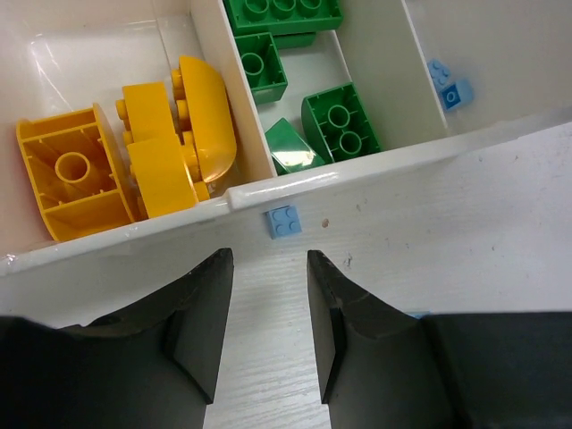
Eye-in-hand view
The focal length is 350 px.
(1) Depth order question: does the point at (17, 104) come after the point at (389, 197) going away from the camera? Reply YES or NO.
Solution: NO
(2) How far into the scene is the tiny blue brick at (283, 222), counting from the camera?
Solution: Maybe 19.7cm.
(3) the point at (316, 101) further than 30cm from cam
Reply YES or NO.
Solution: NO
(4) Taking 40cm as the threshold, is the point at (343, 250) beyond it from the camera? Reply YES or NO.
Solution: NO
